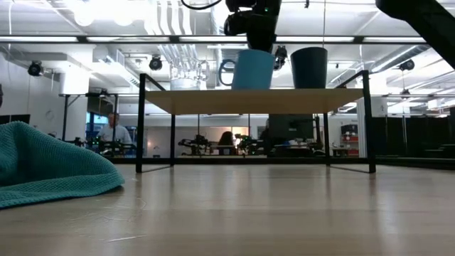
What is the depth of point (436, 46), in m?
0.422
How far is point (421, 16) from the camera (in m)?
0.411
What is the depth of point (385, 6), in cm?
46.0
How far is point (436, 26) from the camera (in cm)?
40.1
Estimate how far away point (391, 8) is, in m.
0.454
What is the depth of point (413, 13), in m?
0.419
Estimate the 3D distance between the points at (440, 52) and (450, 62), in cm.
2.3
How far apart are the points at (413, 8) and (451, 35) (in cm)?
7.8
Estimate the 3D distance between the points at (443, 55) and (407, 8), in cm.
10.7
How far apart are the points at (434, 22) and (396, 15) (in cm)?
7.0
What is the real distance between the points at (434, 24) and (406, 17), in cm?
5.2
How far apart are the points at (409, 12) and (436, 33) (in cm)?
6.0
